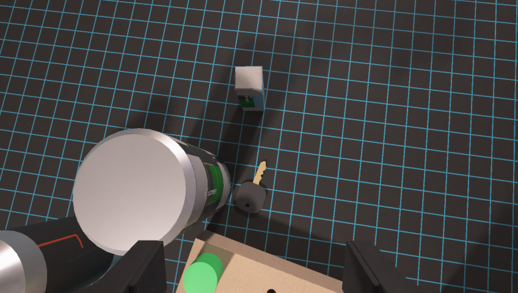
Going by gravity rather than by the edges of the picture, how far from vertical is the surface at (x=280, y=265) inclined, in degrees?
0
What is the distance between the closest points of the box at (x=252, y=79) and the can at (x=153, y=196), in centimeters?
5
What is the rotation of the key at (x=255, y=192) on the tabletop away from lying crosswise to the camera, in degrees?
68
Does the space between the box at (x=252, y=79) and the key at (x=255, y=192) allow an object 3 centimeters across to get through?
Yes.
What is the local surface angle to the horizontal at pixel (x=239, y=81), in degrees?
0
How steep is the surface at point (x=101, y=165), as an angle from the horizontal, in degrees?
0
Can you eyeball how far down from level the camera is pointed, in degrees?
82
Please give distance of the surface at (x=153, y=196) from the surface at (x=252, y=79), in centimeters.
11
